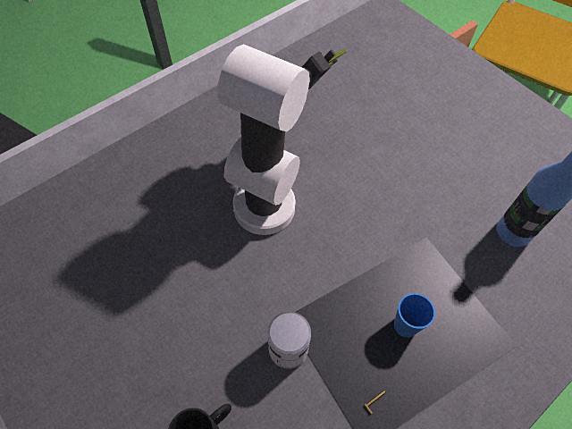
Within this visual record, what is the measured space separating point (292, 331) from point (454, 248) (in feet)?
1.39

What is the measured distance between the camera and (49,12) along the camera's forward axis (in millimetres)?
2797

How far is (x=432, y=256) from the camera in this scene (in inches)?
40.04

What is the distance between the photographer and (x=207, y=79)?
1.23m

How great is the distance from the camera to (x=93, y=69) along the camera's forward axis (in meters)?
2.57

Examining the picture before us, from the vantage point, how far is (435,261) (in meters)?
1.01

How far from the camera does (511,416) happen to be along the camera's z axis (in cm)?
86.0

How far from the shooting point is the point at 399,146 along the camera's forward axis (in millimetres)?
1168

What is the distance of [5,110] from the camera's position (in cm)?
241.4

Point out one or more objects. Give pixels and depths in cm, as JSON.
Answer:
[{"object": "cup", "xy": [414, 315], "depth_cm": 93.5}]

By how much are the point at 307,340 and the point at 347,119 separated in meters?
0.61

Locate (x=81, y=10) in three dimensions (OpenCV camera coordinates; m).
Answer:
(-1.184, -1.184, 2.809)

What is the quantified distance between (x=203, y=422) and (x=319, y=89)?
32.84 inches

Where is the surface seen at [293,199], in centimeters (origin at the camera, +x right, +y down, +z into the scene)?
(1.6, -3.2, 104.6)

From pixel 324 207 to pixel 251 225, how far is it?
175 mm

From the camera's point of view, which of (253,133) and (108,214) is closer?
(253,133)

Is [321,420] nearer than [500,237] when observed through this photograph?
Yes
